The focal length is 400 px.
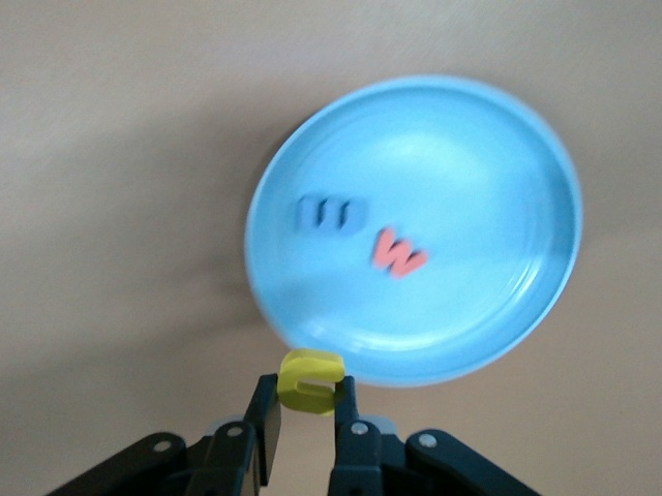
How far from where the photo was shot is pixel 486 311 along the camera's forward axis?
272 mm

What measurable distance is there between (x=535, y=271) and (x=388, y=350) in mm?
111

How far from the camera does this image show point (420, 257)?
0.841ft

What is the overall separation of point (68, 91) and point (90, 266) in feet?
0.366

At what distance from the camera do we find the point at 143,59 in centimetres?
21.9

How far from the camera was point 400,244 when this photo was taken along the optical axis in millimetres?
255

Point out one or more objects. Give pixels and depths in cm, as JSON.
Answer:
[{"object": "yellow letter", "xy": [308, 379], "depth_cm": 15.2}]

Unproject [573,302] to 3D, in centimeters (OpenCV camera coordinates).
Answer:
(16.9, 3.7, 27.9)

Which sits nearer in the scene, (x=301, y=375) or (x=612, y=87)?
(x=301, y=375)

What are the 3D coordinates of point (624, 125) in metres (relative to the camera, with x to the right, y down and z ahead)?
(0.170, -0.073, 0.231)

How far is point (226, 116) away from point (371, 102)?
0.277ft

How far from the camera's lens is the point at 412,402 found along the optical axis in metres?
0.317

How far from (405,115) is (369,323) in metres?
0.140

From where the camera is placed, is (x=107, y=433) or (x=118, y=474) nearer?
(x=118, y=474)

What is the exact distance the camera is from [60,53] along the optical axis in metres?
0.218

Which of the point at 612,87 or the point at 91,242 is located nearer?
the point at 612,87

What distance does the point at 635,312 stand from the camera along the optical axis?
0.282 meters

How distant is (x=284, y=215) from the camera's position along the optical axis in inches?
9.67
